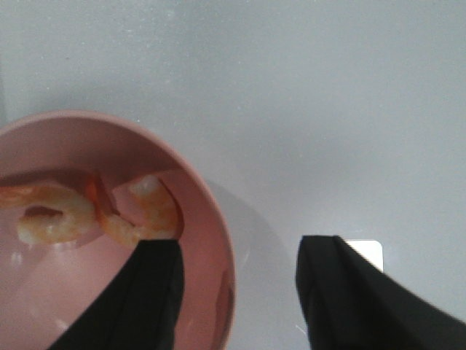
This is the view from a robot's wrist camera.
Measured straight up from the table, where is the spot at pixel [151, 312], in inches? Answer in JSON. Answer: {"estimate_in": 4.5}
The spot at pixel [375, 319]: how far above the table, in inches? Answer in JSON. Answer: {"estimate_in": 4.8}
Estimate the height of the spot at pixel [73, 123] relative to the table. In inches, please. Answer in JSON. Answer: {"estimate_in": 2.1}
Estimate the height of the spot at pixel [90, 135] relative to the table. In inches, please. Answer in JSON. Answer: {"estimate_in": 1.8}
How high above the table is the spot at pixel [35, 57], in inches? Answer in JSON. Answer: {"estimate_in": 0.0}
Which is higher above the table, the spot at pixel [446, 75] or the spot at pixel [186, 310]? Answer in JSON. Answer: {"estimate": "spot at pixel [186, 310]"}
